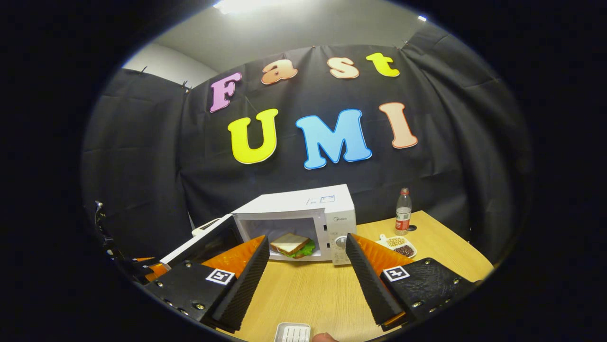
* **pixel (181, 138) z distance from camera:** 882 millimeters.
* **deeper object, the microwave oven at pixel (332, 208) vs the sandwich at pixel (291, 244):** The sandwich.
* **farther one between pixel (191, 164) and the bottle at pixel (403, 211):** Pixel (191, 164).
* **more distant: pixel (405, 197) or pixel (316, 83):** Pixel (316, 83).
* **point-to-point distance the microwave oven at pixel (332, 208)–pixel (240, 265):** 331 millimeters.
